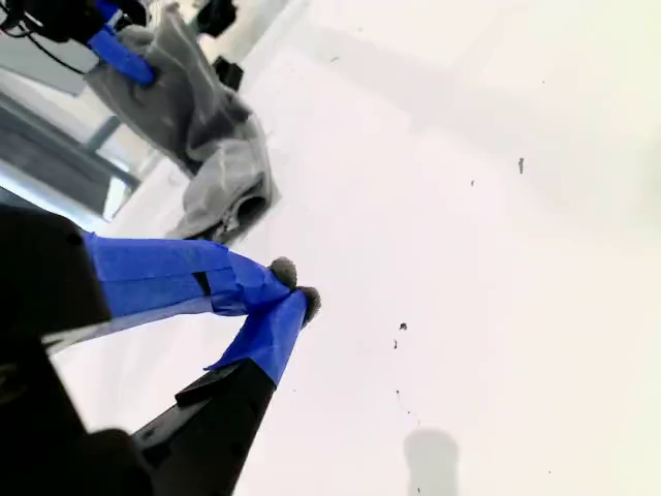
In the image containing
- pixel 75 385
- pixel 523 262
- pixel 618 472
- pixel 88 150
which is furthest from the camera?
pixel 88 150

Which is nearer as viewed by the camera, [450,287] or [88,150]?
[450,287]

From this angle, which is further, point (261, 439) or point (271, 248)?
point (271, 248)

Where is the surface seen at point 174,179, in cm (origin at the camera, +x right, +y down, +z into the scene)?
(-21.3, -9.0, 62.2)

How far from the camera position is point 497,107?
8.99 inches

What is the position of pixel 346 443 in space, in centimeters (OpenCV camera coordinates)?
(0.5, 8.1, 19.3)

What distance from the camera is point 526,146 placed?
0.204 metres

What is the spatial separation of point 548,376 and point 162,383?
26.8cm

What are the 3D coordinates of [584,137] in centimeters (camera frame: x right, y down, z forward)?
(9.8, -4.3, 18.4)

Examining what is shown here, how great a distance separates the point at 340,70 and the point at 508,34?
0.176 metres

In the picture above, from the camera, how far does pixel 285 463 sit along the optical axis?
0.689 feet

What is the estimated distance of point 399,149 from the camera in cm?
27.2

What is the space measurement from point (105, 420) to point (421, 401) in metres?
0.296

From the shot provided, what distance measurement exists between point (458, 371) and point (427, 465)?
0.035 metres

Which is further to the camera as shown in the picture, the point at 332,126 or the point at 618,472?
the point at 332,126

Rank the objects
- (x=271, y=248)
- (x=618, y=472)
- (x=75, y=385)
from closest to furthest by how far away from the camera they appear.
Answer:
1. (x=618, y=472)
2. (x=271, y=248)
3. (x=75, y=385)

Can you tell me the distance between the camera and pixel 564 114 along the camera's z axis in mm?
197

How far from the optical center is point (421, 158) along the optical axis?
0.828ft

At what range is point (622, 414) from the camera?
13.4 centimetres

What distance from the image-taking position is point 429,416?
0.572 ft

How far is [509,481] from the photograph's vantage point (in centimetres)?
14.5

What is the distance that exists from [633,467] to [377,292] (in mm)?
122
